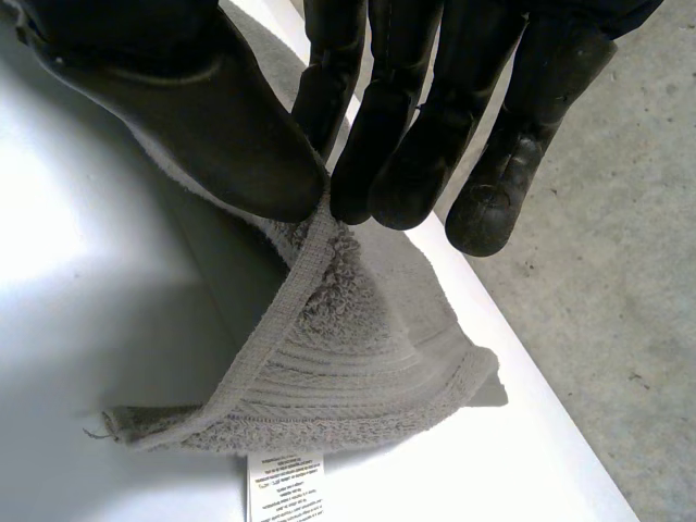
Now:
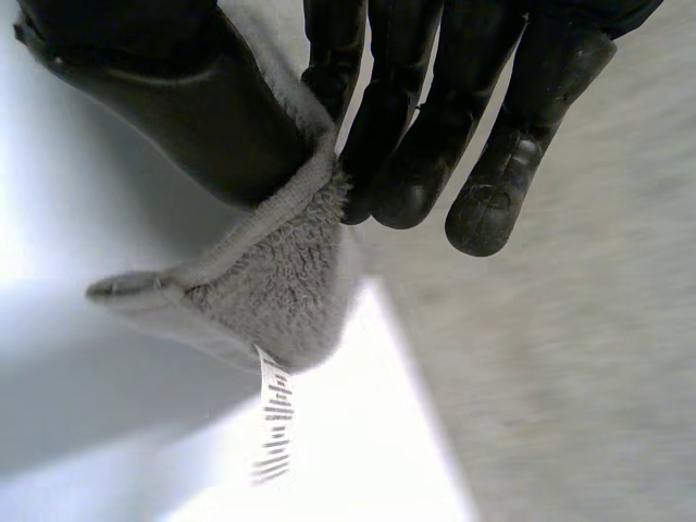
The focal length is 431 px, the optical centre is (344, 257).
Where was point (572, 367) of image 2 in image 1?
[690, 311]
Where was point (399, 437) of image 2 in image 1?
[533, 401]
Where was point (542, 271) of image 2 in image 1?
[640, 224]
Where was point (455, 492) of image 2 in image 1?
[589, 452]
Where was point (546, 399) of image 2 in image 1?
[668, 348]
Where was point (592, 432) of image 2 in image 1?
out of view
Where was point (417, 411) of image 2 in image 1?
[537, 379]
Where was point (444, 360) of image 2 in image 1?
[553, 327]
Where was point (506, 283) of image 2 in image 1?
[605, 242]
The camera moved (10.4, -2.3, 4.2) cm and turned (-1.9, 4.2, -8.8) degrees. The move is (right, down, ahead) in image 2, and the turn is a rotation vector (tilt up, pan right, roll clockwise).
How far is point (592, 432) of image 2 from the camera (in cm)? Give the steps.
Match in image 1: out of view, so can't triangulate
Depth ≈ 53.6 cm
